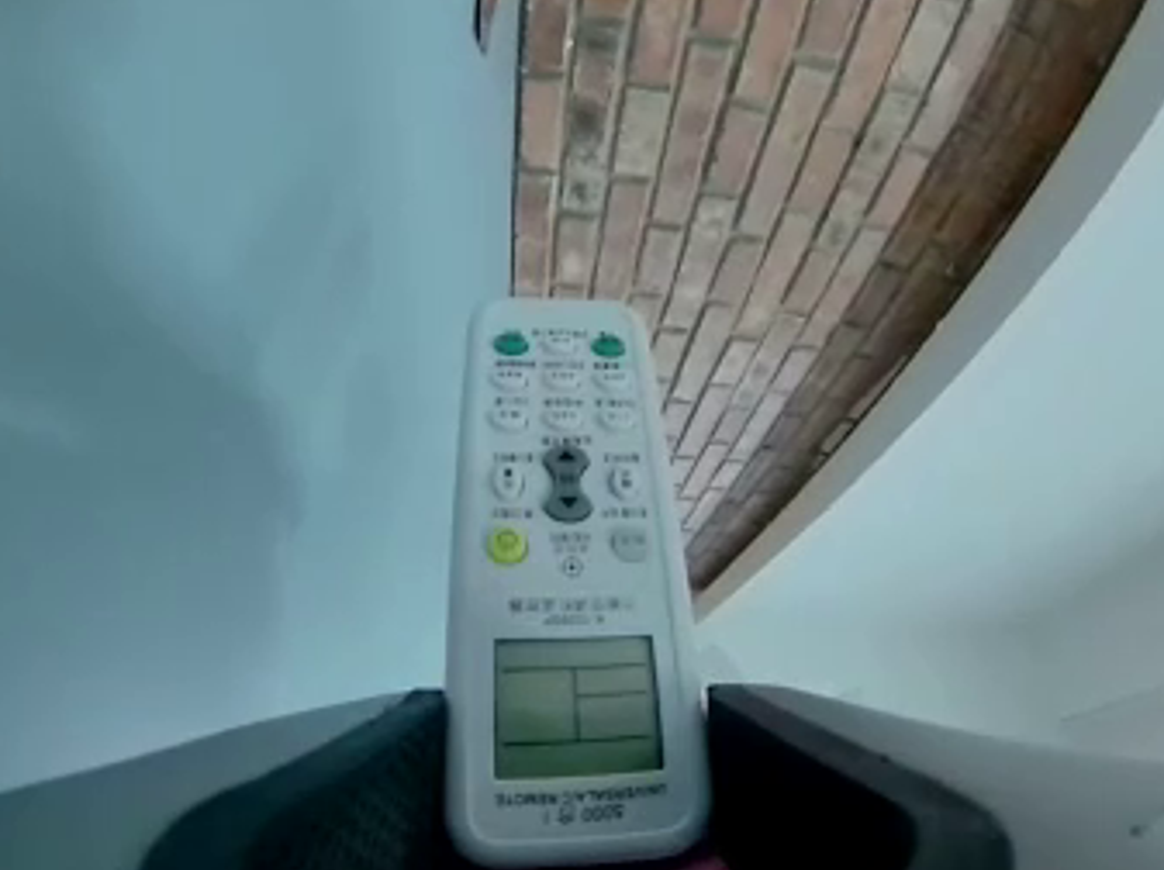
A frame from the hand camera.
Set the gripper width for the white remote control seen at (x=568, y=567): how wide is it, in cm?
4.4 centimetres
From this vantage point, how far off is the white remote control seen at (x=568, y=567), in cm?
9.6 centimetres
